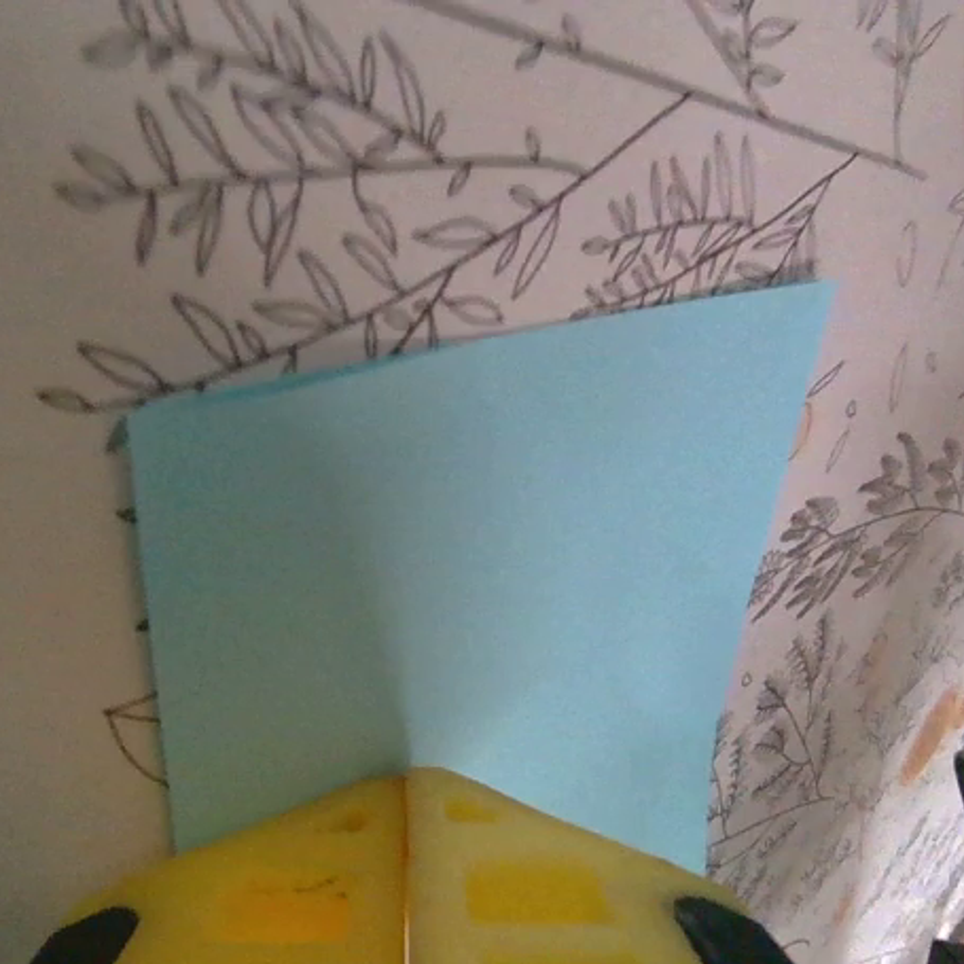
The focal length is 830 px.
Relative to where the jaws point in the wrist view, the light blue paper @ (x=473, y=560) is 1.2 in up.
The range from the camera to the light blue paper is 3.4 in.
Measured sideways from the fingers, the position of the light blue paper is 0.3 in right.
